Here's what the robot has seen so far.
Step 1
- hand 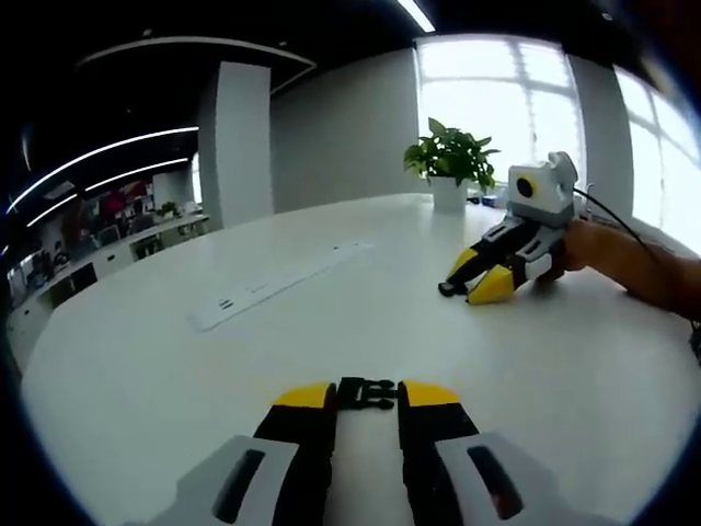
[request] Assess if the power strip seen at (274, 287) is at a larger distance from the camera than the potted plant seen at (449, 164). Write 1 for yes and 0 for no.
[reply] 0
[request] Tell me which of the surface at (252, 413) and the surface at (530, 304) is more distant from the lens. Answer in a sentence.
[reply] That's the surface at (530, 304).
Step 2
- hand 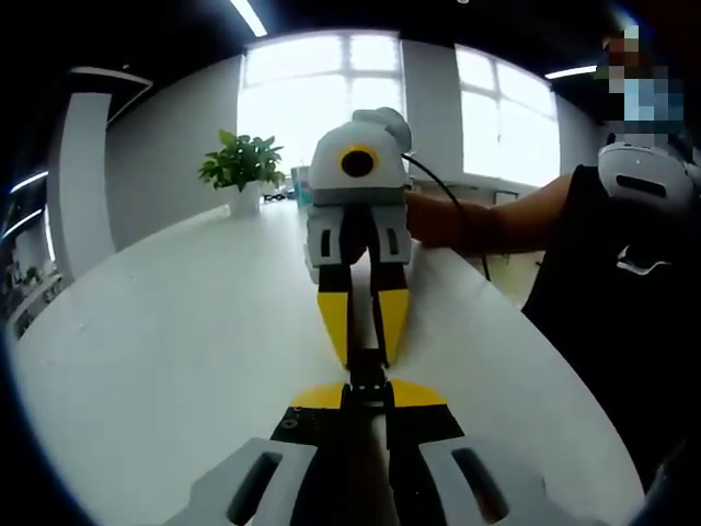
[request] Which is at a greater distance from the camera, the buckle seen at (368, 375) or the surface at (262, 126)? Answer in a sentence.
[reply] I'd go with the surface at (262, 126).
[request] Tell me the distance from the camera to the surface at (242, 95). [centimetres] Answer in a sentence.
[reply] Its depth is about 162.9 cm.
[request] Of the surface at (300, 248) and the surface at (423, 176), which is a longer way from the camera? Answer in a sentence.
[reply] My answer is the surface at (423, 176).
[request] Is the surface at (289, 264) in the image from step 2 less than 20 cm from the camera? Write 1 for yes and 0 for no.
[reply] 0
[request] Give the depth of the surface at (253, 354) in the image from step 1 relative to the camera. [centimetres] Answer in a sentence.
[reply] It's roughly 15.6 cm from the lens.
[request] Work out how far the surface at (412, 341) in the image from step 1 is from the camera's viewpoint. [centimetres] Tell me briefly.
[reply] 16.8 cm, roughly.
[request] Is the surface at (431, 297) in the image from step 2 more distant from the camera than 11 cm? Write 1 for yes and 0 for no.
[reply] 1
